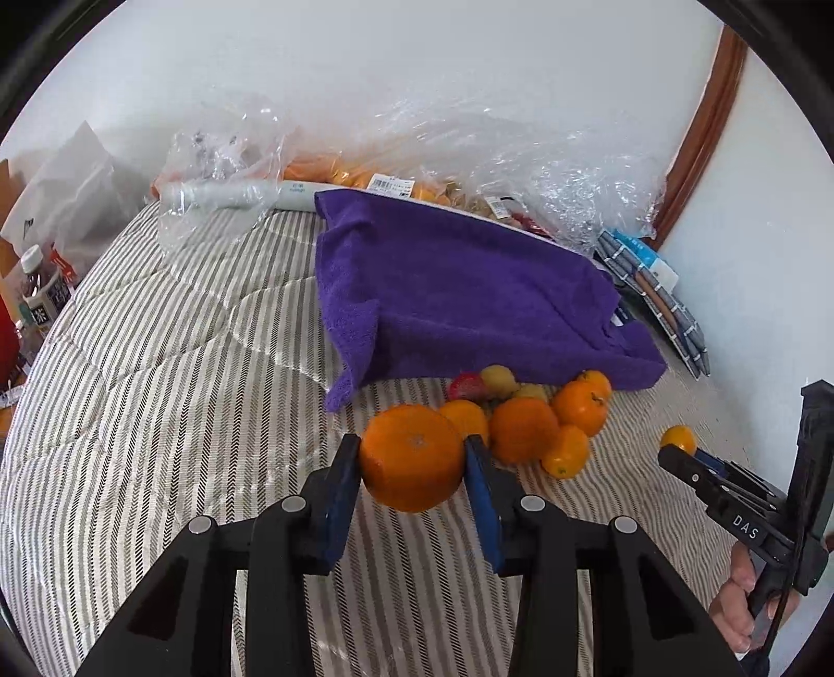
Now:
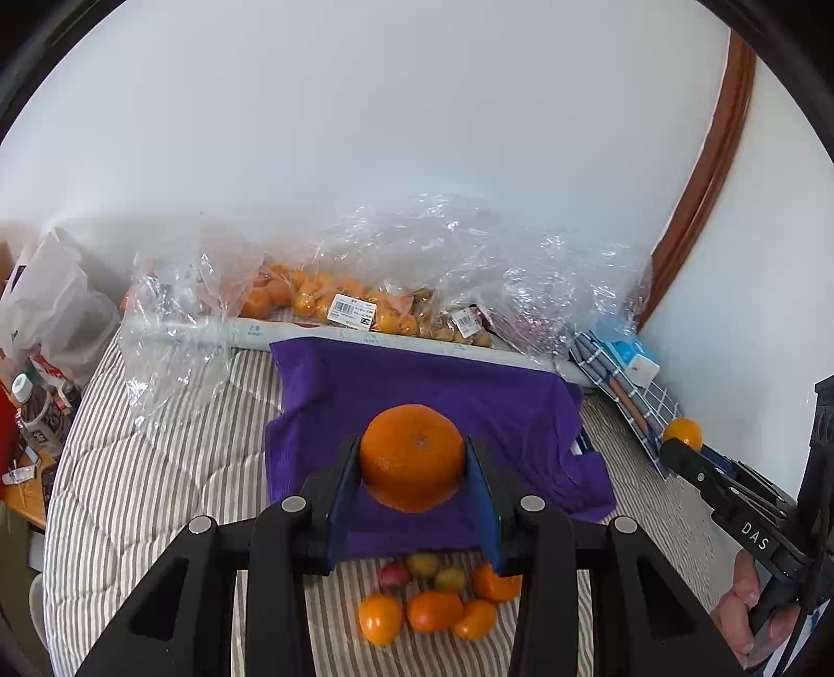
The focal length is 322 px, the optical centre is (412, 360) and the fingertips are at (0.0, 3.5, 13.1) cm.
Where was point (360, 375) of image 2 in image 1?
[406, 228]
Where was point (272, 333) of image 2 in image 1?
[317, 188]
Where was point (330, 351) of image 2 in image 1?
[377, 203]
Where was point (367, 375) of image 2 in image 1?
[413, 229]
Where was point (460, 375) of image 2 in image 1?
[501, 245]
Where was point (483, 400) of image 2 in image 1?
[526, 268]
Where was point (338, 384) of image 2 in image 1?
[385, 232]
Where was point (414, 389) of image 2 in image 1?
[459, 251]
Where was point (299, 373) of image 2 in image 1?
[348, 214]
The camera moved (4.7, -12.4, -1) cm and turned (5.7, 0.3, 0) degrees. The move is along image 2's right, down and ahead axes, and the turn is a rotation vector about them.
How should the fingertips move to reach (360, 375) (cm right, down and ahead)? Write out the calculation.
Match in image 1: (406, 228)
Lens distortion: too large to triangulate
Estimated depth ≈ 33.8 cm
Right of the camera ≈ -5.6 cm
Down from the camera ≈ 1.7 cm
From the fingertips = (right, down, depth) - fingertips = (-5.6, 1.7, 33.8) - (0.0, 3.5, 13.1) = (-5.6, -1.8, 20.7) cm
Between the fingers? no
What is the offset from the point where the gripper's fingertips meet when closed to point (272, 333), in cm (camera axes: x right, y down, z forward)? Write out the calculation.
Match in image 1: (317, 188)
Lens distortion: too large to triangulate
Estimated depth ≈ 32.3 cm
Right of the camera ≈ -15.1 cm
Down from the camera ≈ -2.9 cm
From the fingertips = (right, down, depth) - fingertips = (-15.1, -2.9, 32.3) - (0.0, 3.5, 13.1) = (-15.1, -6.4, 19.2) cm
Between the fingers? no
